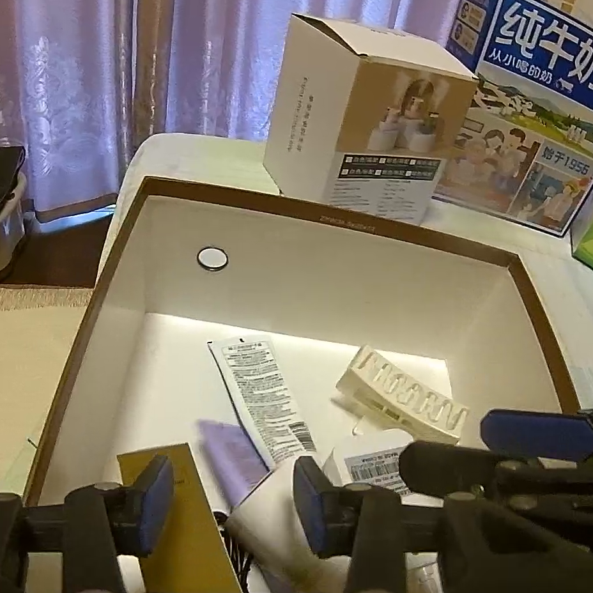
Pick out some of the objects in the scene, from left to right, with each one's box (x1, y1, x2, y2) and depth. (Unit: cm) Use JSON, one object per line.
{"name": "white storage box", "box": [27, 178, 578, 509], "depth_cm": 31.0}
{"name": "purple pouch", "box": [197, 420, 268, 509], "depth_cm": 26.6}
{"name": "white packet", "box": [208, 337, 316, 470], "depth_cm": 30.6}
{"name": "white cardboard box", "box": [264, 14, 477, 224], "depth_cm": 34.3}

